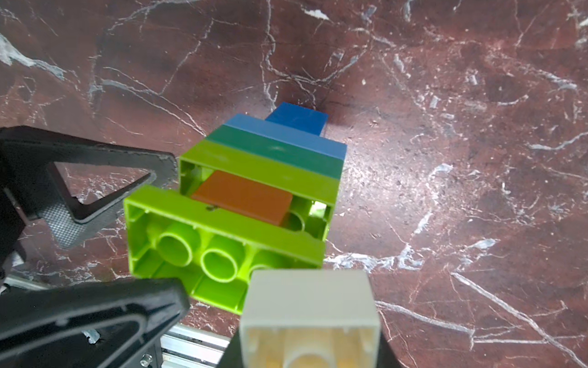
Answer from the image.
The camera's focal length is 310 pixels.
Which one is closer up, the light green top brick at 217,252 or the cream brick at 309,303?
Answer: cream brick
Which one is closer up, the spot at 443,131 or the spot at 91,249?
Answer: spot at 443,131
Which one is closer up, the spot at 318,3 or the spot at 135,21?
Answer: spot at 318,3
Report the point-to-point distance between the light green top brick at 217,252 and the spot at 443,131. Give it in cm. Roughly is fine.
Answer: 16
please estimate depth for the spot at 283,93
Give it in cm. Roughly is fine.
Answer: 20
